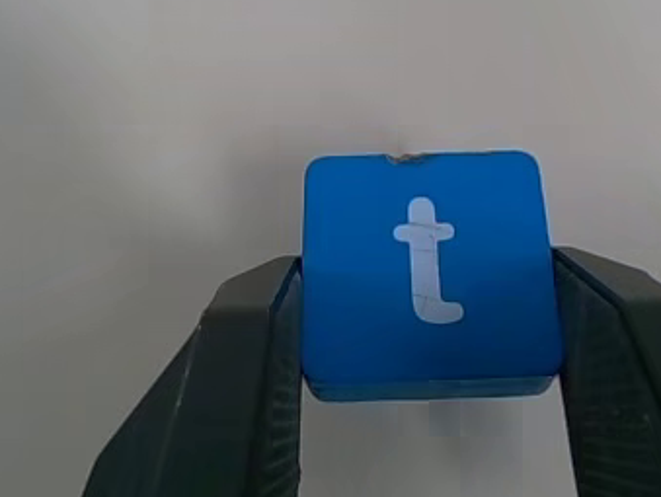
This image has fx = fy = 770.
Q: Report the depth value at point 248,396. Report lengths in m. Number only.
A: 0.067
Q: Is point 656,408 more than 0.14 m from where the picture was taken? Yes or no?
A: No
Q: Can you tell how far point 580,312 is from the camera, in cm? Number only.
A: 8.3
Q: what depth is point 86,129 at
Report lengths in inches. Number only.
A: 5.3
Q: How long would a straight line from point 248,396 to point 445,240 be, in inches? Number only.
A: 1.5
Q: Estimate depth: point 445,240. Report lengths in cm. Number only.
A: 9.7
